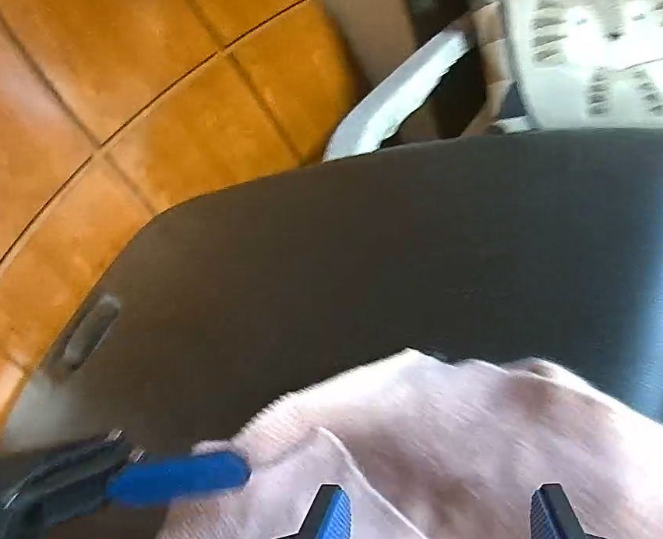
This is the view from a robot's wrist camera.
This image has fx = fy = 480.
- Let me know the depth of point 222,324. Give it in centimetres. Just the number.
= 38.4
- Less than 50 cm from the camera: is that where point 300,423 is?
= Yes
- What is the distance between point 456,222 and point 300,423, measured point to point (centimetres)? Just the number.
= 17.2
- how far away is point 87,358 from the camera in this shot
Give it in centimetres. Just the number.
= 55.8
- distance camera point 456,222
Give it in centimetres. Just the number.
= 30.5
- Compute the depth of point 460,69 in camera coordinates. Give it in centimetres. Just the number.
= 84.1
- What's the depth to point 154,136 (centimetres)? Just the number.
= 94.0
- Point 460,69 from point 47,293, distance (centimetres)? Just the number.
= 86.1
